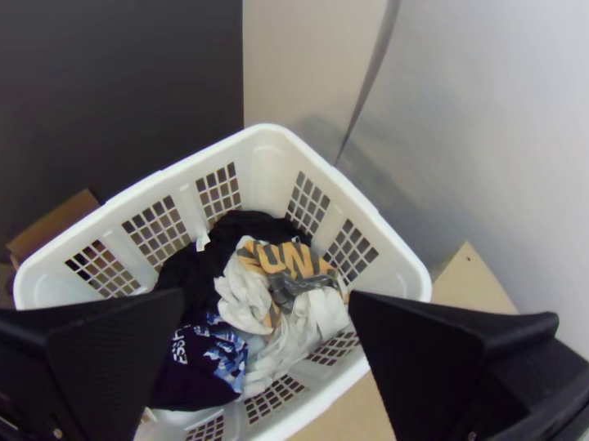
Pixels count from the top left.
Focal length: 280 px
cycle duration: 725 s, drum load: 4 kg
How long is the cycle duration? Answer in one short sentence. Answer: The cycle duration is 725 s.
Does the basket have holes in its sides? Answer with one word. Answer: Yes
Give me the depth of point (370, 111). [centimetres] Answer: 64.2
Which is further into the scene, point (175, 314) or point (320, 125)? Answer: point (320, 125)
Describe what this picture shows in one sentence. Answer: A white plastic laundry basket holding dark, white and patterned clothes is seen from above, with two black gripper fingers in the foreground.
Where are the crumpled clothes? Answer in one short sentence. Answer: The crumpled clothes are in the white basket.
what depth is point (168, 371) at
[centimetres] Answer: 39.8
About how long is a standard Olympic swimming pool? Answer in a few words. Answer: About 50 metres
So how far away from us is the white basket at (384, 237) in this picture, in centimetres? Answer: 40.7
